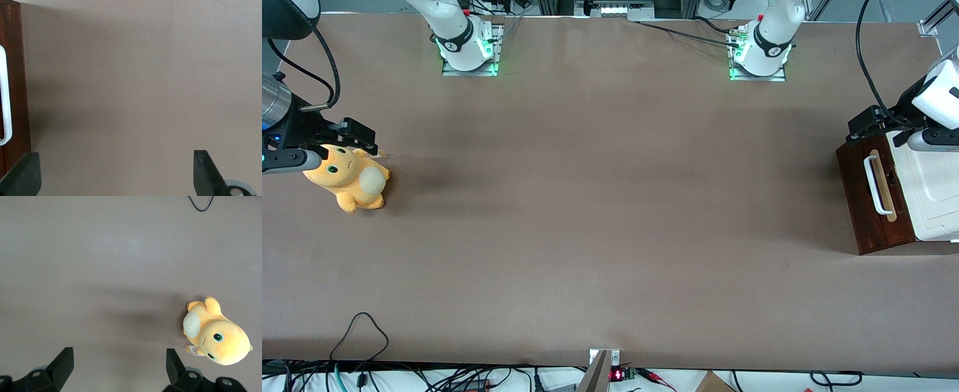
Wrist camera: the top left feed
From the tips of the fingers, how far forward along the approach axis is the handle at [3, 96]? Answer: 0.270 m.
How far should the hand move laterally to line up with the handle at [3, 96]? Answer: 0.207 m to the left.
